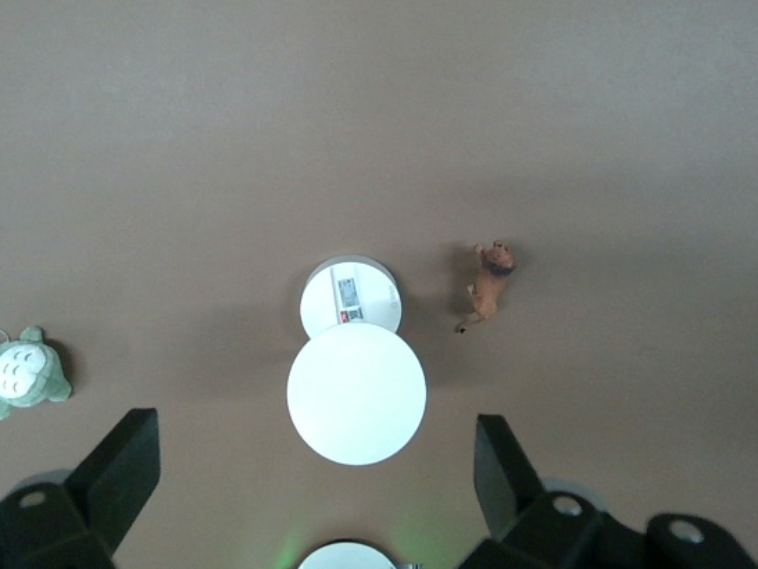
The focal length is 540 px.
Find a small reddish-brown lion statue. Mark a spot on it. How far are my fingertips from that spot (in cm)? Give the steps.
Where the fingertips would meet: pixel (317, 445), depth: about 16.4 cm
Small reddish-brown lion statue: pixel (496, 260), depth: about 58.7 cm
Forward = object depth - fingertip depth = 58.7 - 16.4 = 42.3 cm
Right of the fingertips: about 16.8 cm
Down from the fingertips: about -4.2 cm
Straight-line distance = sqrt(forward^2 + right^2 + down^2) = sqrt(42.3^2 + 16.8^2 + (-4.2)^2) = 45.7 cm
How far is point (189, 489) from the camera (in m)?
0.710
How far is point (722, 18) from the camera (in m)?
0.594
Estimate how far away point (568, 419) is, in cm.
69.1
